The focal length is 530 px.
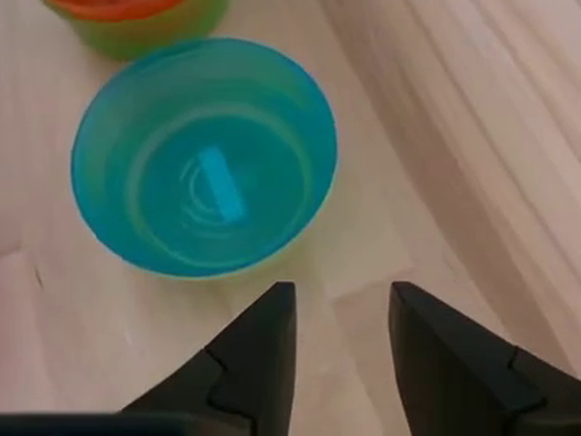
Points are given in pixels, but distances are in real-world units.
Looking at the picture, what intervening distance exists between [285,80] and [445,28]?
125 mm

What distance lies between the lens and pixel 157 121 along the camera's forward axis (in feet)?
0.913

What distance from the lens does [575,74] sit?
30.1 centimetres

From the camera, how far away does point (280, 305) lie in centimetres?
9.3

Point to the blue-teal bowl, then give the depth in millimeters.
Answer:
(204,160), 281 millimeters

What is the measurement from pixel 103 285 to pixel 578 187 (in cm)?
25.2

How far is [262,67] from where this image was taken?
25.9cm

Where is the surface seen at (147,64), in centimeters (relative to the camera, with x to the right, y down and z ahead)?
(-7.0, -7.5, 25.8)

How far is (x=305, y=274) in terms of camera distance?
265 millimetres

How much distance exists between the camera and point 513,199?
10.81 inches

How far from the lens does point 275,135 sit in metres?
0.281

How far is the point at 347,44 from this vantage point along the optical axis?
31.6cm

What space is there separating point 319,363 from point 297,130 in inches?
4.54

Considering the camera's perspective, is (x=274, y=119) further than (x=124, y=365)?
Yes

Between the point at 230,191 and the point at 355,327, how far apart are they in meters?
0.093

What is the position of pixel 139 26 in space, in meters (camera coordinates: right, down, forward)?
(-0.084, -0.106, 0.293)

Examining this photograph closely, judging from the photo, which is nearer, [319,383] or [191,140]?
[319,383]

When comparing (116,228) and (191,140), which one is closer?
(116,228)
